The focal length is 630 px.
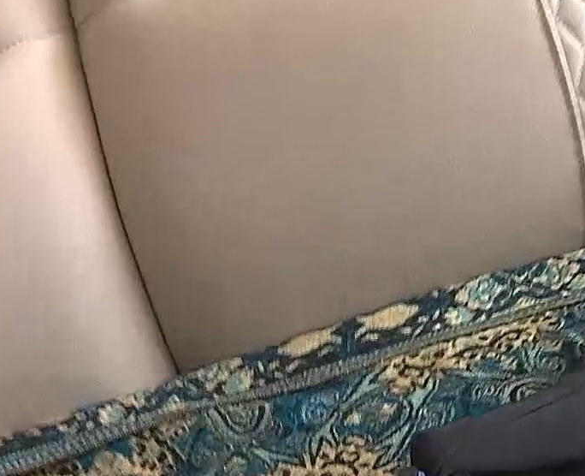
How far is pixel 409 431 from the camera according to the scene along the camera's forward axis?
0.932 feet

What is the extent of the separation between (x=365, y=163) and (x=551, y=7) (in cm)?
16.3

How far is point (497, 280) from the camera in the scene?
393 mm

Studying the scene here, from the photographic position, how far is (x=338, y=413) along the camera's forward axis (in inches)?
12.34

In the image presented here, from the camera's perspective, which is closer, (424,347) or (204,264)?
(424,347)

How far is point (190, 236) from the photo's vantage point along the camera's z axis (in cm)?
39.3

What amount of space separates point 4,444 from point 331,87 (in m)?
0.302

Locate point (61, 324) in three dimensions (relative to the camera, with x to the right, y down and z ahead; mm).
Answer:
(-148, 49, 383)

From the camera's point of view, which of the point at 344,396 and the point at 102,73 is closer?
the point at 344,396

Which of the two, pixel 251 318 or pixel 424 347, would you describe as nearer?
pixel 424 347

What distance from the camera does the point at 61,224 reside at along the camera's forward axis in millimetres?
382

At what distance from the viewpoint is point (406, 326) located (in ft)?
1.226

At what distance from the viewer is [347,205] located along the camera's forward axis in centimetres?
38.9

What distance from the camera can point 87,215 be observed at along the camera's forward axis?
0.388 m

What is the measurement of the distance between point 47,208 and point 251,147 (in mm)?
132

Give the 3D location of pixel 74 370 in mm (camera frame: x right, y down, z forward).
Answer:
(-143, 79, 388)

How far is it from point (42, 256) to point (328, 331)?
187 mm

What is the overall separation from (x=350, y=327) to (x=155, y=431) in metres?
0.134

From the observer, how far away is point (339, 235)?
0.392 m

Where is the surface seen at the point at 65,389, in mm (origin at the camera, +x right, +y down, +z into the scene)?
(-150, 91, 387)

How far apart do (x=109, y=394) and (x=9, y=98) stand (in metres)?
0.201
